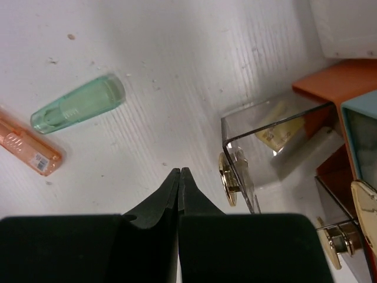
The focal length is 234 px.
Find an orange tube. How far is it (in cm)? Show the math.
Position in the image: (26, 149)
Opposite edges: (16, 156), (33, 132)
Size in pixels = √((33 - 16)² + (156 - 132)²) = 29 px
Real size ≈ 2.6 cm
Depth = focal length · real size / size in pixels = 234 · 2.6 / 29 = 21.0 cm
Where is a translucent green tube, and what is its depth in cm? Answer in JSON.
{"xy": [78, 111], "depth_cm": 19.1}
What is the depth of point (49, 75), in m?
0.20
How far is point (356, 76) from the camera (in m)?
0.12
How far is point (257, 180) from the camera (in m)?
0.21
